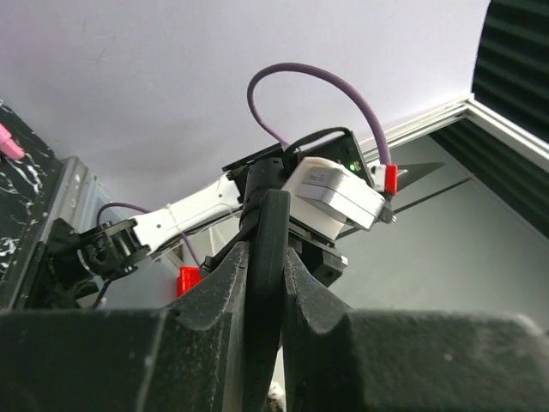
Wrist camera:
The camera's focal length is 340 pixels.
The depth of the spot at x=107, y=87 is 24.8 in.
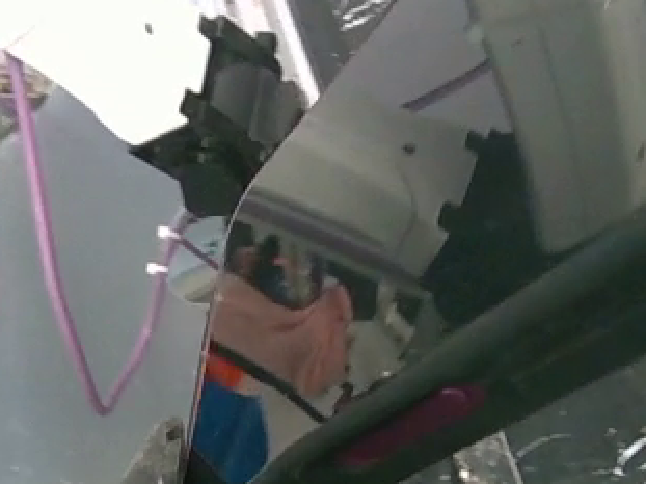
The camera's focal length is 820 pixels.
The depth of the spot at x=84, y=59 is 15.2 in.
